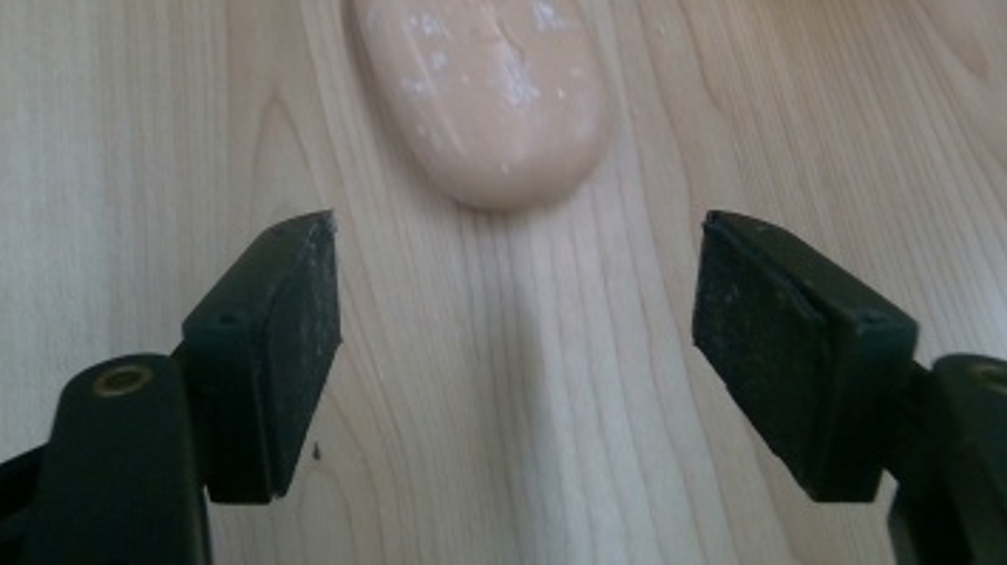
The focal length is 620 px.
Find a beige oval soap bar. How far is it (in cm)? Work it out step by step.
Pixel: (477, 38)
Edges: (382, 87), (582, 14)
Apparent size = sqrt((582 - 382)^2 + (87 - 14)^2) = 213 px
Real size: about 5.6 cm
Depth = focal length * real size / apparent size = 620 * 5.6 / 213 = 16.3 cm
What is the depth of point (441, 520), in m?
0.15
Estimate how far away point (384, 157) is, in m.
0.17
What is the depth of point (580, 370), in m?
0.16
